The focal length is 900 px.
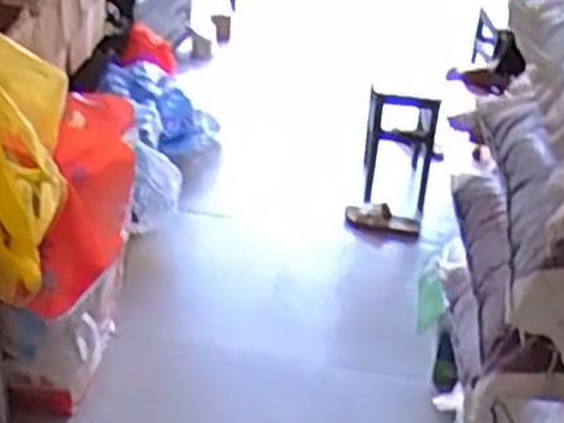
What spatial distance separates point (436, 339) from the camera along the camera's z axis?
6.866ft

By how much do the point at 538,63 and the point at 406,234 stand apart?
1.43m

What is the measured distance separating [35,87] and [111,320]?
2.546ft

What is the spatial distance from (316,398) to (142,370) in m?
0.43

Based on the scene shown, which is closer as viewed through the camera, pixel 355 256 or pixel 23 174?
pixel 23 174

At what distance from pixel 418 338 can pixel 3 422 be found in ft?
3.06

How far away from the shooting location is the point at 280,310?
224.1cm

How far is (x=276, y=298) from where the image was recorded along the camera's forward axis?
7.434 ft

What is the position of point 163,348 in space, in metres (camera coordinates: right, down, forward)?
(-0.284, 0.329, 2.185)

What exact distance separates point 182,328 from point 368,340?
1.482ft

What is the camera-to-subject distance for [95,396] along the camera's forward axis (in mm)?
2140

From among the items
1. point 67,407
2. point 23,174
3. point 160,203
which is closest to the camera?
point 23,174

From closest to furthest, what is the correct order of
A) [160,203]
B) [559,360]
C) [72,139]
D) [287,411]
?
[559,360]
[72,139]
[287,411]
[160,203]

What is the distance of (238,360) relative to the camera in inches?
85.19

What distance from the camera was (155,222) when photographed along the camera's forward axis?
2.34 m

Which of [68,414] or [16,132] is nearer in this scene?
[16,132]

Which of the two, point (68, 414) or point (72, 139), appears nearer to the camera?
point (72, 139)

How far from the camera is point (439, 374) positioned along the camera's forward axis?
6.712 ft

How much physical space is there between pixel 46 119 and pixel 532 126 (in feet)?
2.73

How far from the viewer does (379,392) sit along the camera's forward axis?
2.03 meters

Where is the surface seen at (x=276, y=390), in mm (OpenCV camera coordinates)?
(-12, 412, 2106)

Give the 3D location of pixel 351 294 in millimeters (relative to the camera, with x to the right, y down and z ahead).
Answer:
(173, 206, 2259)

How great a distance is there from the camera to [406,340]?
2134mm
